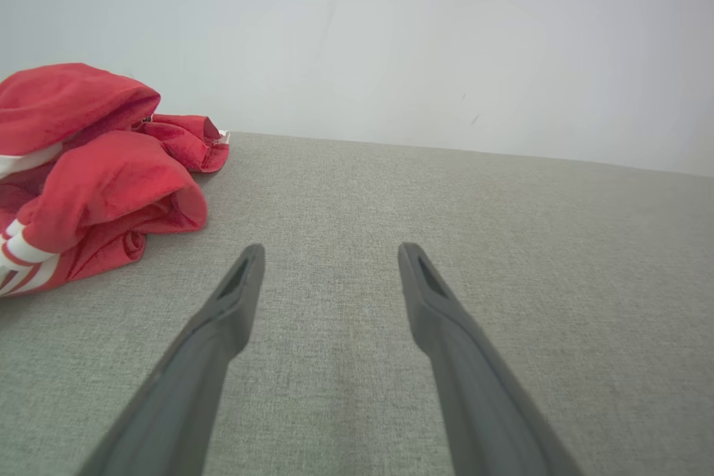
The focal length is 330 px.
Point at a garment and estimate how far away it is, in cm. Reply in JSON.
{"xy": [47, 188], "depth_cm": 15.7}
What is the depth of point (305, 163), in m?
0.359
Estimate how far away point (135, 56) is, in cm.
53.9
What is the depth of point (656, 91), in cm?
56.5
